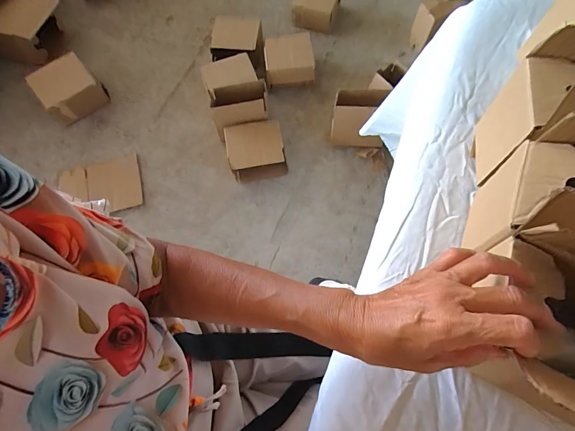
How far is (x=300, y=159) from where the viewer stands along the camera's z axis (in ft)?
3.836

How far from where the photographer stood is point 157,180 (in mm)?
1182

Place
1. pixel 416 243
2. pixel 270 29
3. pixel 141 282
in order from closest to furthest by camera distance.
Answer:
pixel 141 282, pixel 416 243, pixel 270 29

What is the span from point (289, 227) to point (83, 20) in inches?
52.90

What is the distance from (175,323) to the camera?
0.388 m

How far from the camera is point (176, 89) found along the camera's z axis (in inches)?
49.88

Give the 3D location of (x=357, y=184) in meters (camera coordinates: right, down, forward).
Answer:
(0.238, -0.106, 1.161)

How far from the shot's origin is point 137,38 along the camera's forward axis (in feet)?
4.956

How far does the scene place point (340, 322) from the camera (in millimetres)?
263

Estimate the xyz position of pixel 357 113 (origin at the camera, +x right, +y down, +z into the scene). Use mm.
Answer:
(217, -320, 1069)

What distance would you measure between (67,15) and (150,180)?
958 millimetres

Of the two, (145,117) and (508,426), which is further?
(145,117)

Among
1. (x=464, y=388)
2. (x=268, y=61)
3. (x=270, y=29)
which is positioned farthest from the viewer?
(x=270, y=29)

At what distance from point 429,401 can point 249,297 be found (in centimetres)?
20.7

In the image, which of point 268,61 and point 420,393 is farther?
point 268,61

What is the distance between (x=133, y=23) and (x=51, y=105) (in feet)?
1.794

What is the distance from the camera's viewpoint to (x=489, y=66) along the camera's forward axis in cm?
49.9

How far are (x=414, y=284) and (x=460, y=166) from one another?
24.6 centimetres

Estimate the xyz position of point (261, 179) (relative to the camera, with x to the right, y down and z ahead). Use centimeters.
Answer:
(-8.8, -12.1, 114.7)

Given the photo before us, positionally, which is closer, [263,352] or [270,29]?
[263,352]

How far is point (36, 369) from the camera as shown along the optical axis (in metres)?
0.191

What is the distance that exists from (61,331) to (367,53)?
1.386 metres

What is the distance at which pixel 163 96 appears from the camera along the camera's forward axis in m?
1.301
